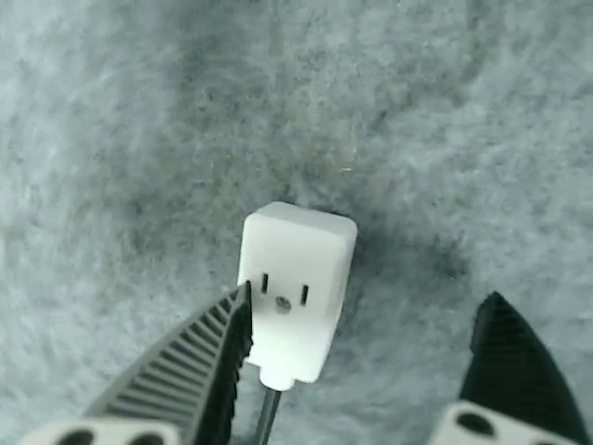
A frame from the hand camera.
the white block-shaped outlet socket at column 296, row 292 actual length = 6.0 cm
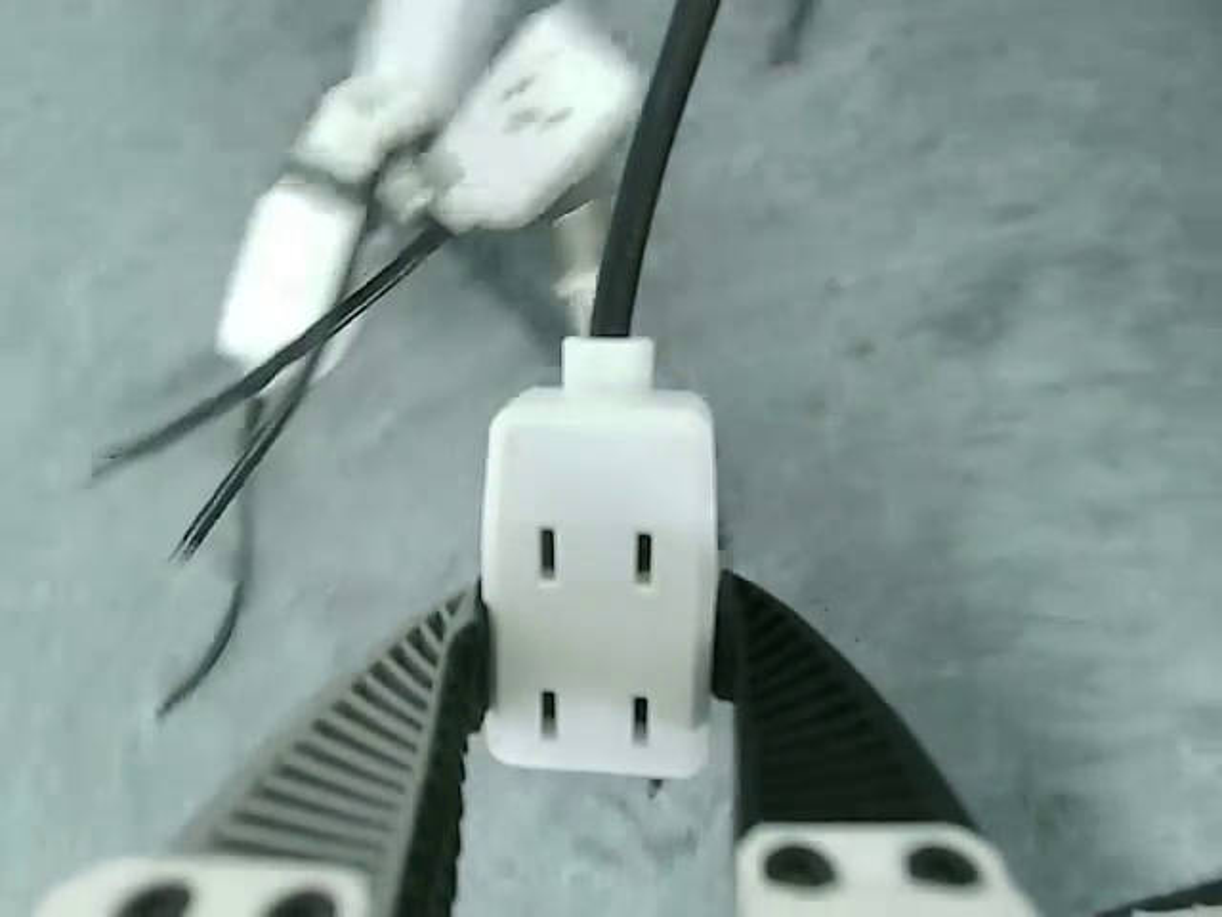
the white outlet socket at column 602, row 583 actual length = 6.1 cm
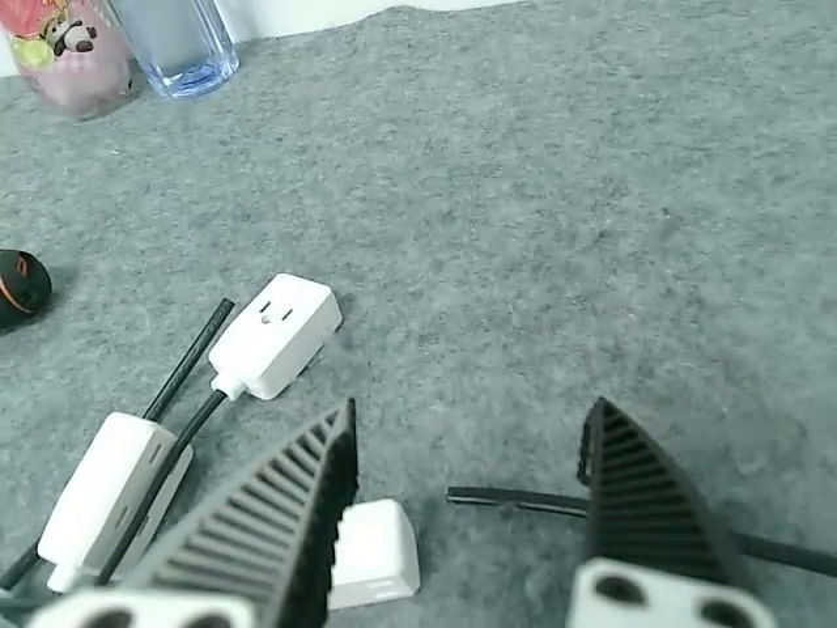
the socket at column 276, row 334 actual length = 5.5 cm
